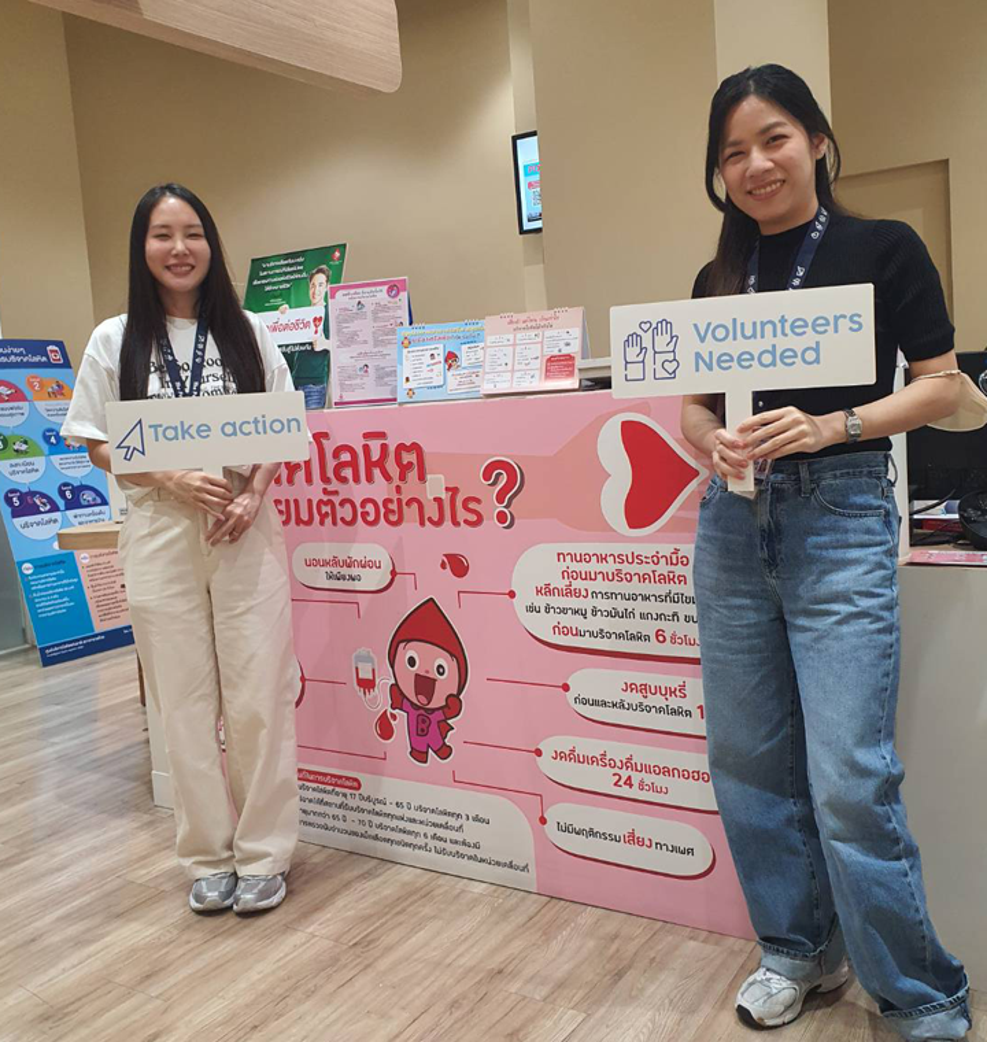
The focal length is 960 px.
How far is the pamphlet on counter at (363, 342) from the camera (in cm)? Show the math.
Opposite edges: (368, 281), (370, 405)
Physical size ≈ 32.8 cm
Size in the image = sqrt((370 - 368)^2 + (405 - 281)^2) = 124 px
Depth = focal length * physical size / size in the image = 960 * 32.8 / 124 = 253.9 cm
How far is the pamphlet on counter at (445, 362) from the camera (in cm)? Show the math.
Opposite edges: (396, 360), (483, 359)
Physical size ≈ 21.6 cm
Size in the image = sqrt((483 - 396)^2 + (360 - 359)^2) = 87 px
Depth = focal length * physical size / size in the image = 960 * 21.6 / 87 = 238.3 cm
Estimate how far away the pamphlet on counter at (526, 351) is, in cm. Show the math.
Opposite edges: (483, 351), (583, 351)
Physical size ≈ 23.2 cm
Size in the image = 583 - 483 = 100 px
Depth = focal length * physical size / size in the image = 960 * 23.2 / 100 = 222.7 cm
